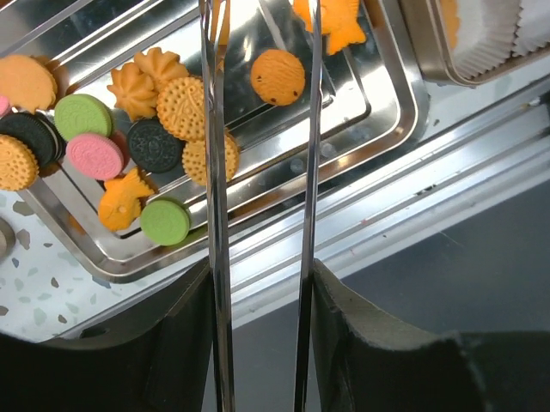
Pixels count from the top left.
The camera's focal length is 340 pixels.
If x were measured leftward from the right edge, which of the orange cookie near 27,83 and the image centre would have the higher x, the centre or the object?
The object.

Judging by the camera image, is 'the gripper is not to the left of the orange cookie' true or false?
True.

Which side of the frame, right or left, is free of the silver tray near 373,81?
Left.

